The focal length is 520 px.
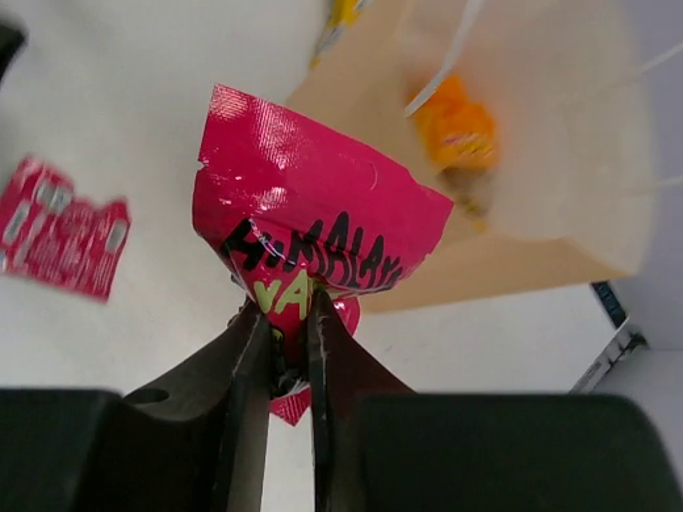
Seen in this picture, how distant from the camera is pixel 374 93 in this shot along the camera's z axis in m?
0.306

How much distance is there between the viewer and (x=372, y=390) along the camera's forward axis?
0.079 metres

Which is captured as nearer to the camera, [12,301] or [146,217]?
[12,301]

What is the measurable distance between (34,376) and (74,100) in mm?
229

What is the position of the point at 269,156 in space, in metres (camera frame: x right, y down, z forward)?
(-0.017, -0.024, 0.122)

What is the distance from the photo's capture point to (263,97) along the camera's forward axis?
503mm

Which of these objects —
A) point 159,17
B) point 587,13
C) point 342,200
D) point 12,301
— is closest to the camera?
point 342,200

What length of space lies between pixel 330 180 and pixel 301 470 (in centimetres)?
39.6

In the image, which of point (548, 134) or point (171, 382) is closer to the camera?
point (171, 382)

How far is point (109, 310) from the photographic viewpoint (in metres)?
0.411

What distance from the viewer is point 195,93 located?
18.61 inches

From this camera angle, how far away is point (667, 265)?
0.625 m

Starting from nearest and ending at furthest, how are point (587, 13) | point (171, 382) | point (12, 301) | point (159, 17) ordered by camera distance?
1. point (171, 382)
2. point (587, 13)
3. point (12, 301)
4. point (159, 17)

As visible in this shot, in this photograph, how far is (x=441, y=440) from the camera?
0.108 ft

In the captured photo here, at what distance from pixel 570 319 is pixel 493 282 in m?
0.369

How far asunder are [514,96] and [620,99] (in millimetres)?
83

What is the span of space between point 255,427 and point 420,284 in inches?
10.99

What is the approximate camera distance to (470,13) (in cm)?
36.6

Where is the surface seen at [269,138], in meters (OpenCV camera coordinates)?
(-0.017, -0.028, 0.122)

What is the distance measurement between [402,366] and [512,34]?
1.047ft

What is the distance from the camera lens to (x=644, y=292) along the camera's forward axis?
668 millimetres

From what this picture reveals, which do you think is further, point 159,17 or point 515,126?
point 159,17

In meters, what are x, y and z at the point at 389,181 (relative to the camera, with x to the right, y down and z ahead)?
(0.013, -0.020, 0.140)
